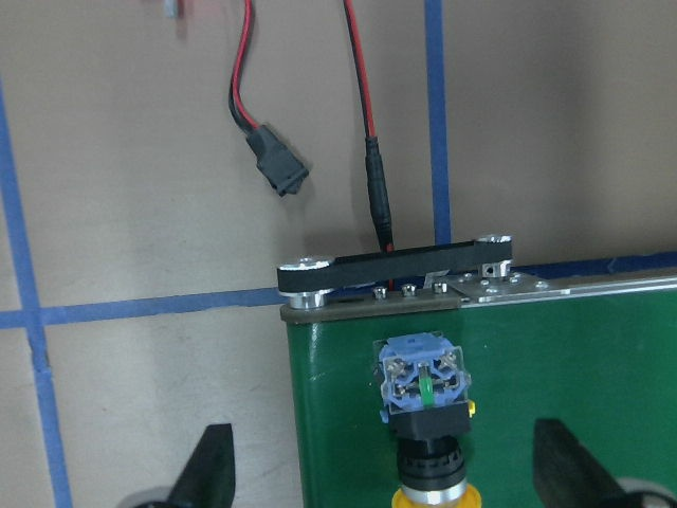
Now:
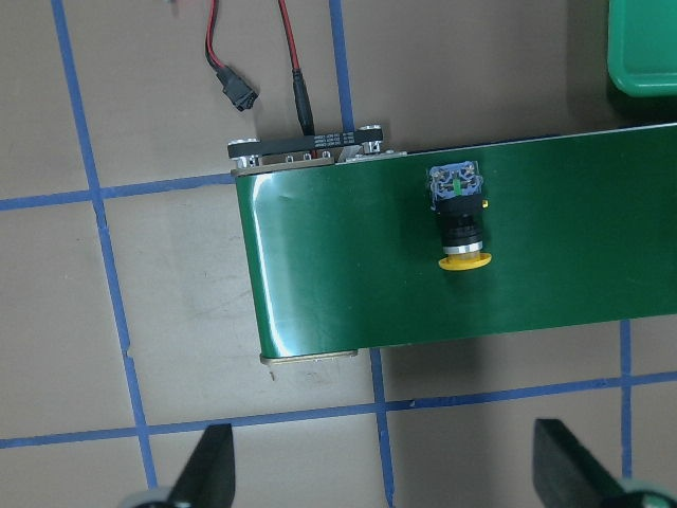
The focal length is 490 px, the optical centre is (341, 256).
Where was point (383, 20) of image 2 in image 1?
[503, 71]
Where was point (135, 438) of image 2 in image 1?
out of view
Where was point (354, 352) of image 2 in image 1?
out of view
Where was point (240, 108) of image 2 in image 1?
[282, 193]
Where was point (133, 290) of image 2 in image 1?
[89, 468]
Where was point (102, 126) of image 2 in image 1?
[48, 210]
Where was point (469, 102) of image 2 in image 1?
[617, 195]
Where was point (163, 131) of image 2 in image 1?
[152, 222]
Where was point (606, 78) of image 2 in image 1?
out of view
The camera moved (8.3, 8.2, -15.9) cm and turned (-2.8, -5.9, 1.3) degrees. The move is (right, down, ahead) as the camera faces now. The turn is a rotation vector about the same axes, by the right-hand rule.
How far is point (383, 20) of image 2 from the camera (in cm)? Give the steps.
Same point in image 1: (503, 71)
Lens distortion: small
Corrected for the turn = (503, 71) rotated by (2.8, 5.9, -1.3) degrees = (560, 30)
Shift in x = 560 − 383 = 177 px
Pixels from centre = 560 − 341 = 219 px
Depth = (focal length × move right − pixels from centre × move ahead) ÷ shift = (490 × 8.3 − 219 × (-15.9)) ÷ 177 = (4067 − (-3482.1)) ÷ 177 = 7549.1 ÷ 177 = 42.7 cm
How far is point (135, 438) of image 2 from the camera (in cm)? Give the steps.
Same point in image 1: out of view, so can't triangulate
Depth ≈ 49.6 cm
